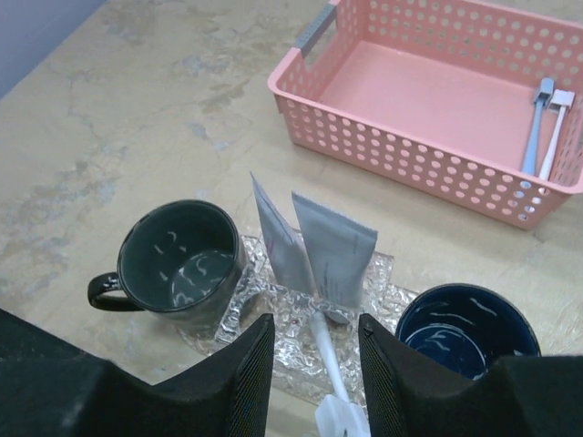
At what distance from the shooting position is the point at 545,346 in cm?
31.0

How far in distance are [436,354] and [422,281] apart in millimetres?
68

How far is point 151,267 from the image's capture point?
333mm

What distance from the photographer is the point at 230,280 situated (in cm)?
28.3

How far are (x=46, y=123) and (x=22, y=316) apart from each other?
254 mm

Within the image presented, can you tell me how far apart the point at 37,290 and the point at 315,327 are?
11.71 inches

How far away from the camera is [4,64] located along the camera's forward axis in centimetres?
57.6

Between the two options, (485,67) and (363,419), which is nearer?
(363,419)

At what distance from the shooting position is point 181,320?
29.3 cm

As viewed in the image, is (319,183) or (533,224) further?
(319,183)

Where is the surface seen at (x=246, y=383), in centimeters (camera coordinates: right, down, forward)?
(-1.0, 3.6, 8.7)

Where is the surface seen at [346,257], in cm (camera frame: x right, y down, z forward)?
(3.0, 2.1, 21.4)

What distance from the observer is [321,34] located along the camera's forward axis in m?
0.424

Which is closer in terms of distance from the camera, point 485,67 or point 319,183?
point 319,183

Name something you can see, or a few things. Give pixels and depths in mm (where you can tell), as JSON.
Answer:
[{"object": "dark mug", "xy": [176, 259], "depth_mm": 364}, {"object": "see-through embossed tray", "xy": [294, 332]}, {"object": "blue mug", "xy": [463, 328], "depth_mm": 293}, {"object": "white toothbrush", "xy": [323, 346], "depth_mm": 254}]

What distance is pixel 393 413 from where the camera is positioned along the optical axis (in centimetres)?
7.8

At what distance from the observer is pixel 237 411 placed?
0.255 ft

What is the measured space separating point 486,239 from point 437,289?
0.142 metres
